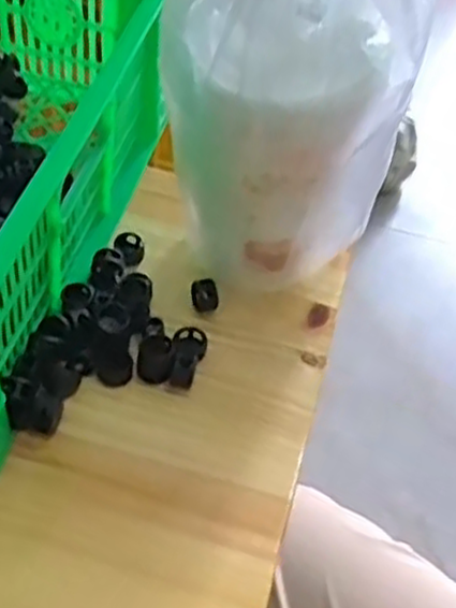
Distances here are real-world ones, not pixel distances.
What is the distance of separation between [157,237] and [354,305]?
54.24 inches

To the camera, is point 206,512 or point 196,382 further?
point 196,382

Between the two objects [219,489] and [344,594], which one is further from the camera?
[344,594]

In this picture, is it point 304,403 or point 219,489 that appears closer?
point 219,489

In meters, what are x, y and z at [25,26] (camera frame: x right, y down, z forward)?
(-0.135, -0.185, 0.554)

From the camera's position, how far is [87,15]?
53.9cm

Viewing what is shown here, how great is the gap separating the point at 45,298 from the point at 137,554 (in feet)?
0.458

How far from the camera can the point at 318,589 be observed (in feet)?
1.882

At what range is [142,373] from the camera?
411mm

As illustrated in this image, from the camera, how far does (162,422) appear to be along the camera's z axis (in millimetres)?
395

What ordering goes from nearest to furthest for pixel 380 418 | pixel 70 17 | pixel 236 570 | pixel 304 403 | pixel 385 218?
pixel 236 570, pixel 304 403, pixel 70 17, pixel 380 418, pixel 385 218

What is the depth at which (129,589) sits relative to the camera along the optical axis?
336 millimetres

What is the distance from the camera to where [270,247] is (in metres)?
0.427

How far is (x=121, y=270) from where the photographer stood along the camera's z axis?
0.456m

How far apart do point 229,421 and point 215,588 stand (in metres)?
0.084

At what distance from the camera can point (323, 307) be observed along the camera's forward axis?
0.469 m

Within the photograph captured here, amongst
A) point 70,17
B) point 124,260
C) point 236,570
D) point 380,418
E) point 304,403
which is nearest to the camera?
point 236,570

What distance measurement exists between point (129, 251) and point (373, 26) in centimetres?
18.7

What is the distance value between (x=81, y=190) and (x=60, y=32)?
0.158 m

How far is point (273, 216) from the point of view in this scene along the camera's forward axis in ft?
1.339

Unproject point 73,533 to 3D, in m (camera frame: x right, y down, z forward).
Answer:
(-0.066, 0.098, 0.350)

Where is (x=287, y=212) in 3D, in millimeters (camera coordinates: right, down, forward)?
(29, -45, 405)

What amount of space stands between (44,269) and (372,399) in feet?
4.371
